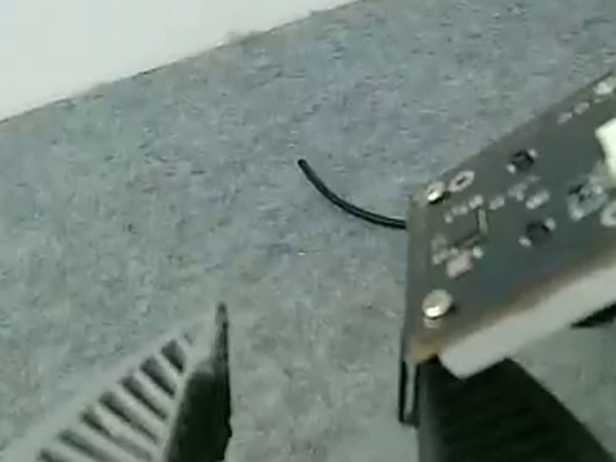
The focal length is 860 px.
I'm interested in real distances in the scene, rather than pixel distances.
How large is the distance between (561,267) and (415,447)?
0.159 m

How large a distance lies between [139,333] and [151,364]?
8.40 inches

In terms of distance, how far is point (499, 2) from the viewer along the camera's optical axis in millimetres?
466

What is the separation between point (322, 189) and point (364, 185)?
0.018 m

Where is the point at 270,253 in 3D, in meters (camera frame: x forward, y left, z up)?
(0.342, 0.015, -0.009)

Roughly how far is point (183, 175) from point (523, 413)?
1.016 feet

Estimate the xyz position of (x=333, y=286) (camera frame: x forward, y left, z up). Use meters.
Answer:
(0.321, -0.010, -0.020)

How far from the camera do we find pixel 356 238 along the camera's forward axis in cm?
33.9

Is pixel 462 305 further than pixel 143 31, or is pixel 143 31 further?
pixel 143 31

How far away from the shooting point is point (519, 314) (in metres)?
0.113

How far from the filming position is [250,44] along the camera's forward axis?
1.558 ft

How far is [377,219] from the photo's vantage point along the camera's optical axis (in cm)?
34.0

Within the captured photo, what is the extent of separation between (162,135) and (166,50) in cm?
6.0

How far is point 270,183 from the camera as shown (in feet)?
1.245

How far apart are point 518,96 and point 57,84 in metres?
0.239

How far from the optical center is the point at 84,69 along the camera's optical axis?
0.454 m

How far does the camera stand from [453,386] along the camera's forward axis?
0.364 feet

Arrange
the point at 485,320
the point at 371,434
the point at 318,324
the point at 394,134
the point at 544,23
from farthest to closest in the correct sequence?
the point at 544,23 → the point at 394,134 → the point at 318,324 → the point at 371,434 → the point at 485,320

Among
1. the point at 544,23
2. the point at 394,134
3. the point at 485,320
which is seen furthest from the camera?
the point at 544,23

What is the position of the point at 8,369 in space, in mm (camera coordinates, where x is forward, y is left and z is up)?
(322, 110, -51)

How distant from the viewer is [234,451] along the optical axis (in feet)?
0.897

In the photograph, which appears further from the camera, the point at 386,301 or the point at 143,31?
the point at 143,31
